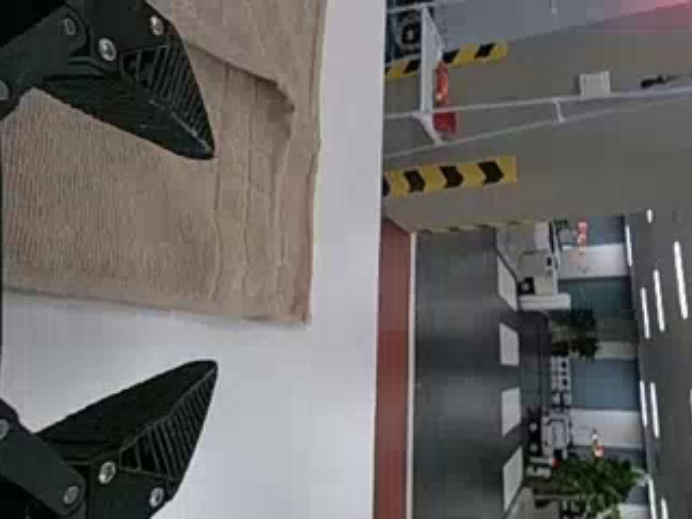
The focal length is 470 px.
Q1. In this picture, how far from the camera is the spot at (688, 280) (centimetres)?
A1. approximately 674.9 centimetres

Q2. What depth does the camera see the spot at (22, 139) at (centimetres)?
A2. approximately 21.7 centimetres

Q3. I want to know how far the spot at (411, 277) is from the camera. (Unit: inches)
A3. approximately 124.9 inches

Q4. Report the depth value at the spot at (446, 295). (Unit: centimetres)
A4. approximately 399.6 centimetres

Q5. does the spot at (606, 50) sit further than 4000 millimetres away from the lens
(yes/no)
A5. no

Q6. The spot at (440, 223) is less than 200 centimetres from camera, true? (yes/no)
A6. no

